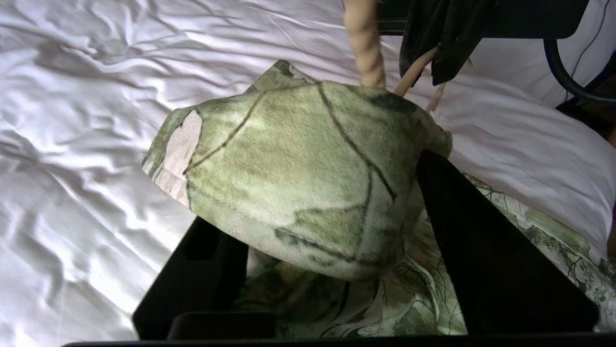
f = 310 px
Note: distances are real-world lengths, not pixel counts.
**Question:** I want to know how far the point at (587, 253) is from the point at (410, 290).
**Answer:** Approx. 0.264 m.

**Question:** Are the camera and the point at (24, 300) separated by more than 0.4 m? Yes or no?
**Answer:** No.

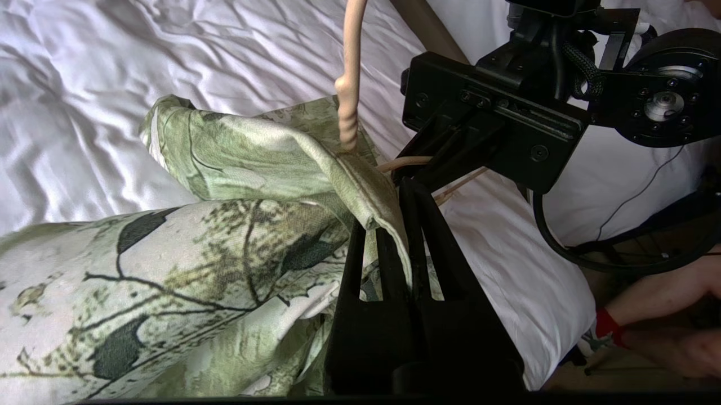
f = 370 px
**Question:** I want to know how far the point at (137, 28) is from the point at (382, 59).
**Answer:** Approx. 0.351 m.

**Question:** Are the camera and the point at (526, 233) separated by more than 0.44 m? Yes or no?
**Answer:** Yes.

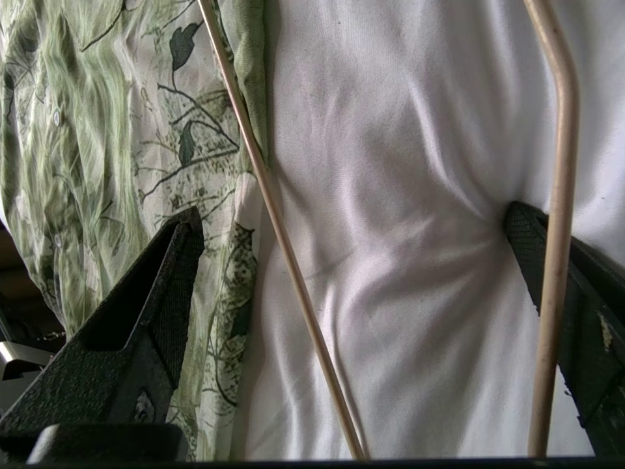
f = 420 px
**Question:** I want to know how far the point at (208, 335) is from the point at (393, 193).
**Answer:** Approx. 0.127 m.

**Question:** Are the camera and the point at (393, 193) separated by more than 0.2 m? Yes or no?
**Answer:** No.

